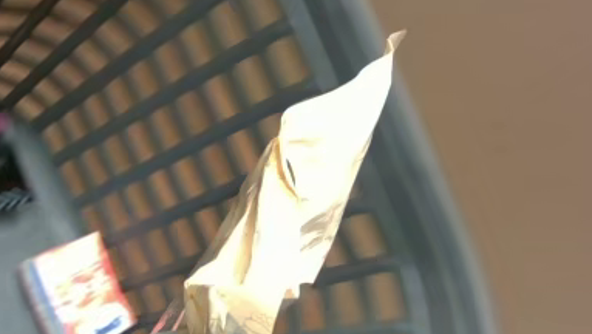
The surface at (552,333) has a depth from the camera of 62 centimeters.
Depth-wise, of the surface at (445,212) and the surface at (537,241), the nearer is the surface at (445,212).
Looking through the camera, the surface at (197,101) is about 30 centimeters away.
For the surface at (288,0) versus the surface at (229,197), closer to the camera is the surface at (288,0).
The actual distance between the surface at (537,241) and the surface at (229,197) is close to 42 centimeters.
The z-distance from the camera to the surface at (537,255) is 60 centimeters.
